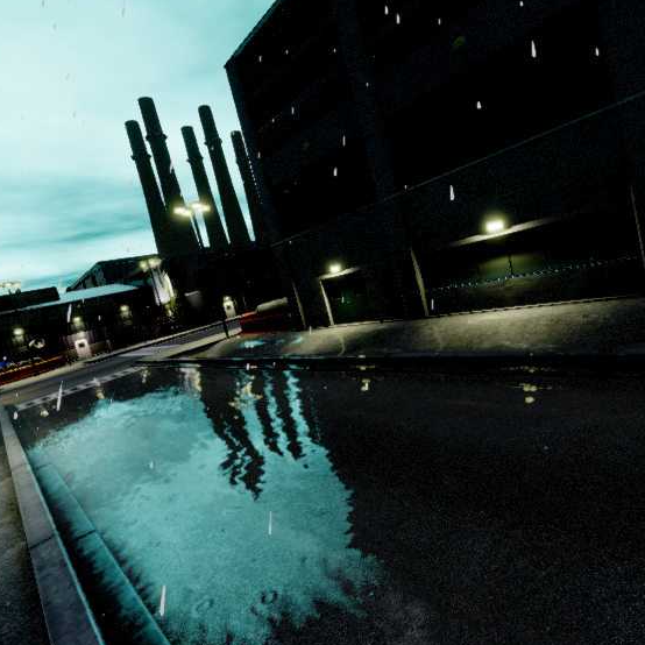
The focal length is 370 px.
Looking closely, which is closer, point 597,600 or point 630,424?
point 597,600

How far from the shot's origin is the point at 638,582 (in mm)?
2781

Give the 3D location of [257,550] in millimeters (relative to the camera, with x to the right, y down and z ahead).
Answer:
(-715, 2554, 4355)

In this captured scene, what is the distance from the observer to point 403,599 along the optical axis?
10.6 feet

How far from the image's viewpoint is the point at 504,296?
12.7m

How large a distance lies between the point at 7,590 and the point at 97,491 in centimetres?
194

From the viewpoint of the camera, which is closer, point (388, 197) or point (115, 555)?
point (115, 555)

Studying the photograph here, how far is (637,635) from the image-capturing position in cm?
247

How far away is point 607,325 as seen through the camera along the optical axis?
870cm

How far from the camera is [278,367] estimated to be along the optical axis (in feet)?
44.1

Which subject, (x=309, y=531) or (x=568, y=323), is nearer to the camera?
(x=309, y=531)

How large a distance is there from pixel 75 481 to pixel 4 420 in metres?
11.6

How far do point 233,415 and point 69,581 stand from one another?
5.34 metres

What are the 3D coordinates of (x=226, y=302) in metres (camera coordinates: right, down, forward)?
(-14.09, -3.14, 55.79)

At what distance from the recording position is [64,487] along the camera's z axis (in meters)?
7.65

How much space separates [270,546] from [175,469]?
358cm

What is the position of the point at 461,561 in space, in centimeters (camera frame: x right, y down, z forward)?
(127, 215, 342)

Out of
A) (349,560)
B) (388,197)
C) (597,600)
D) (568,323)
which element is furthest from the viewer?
(388,197)

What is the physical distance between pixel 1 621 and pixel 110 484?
265cm

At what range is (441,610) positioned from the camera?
3.03m

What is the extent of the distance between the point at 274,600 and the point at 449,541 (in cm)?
175

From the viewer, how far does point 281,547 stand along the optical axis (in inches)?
169

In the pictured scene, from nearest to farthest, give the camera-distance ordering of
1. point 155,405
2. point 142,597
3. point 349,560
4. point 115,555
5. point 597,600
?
point 597,600 → point 349,560 → point 142,597 → point 115,555 → point 155,405
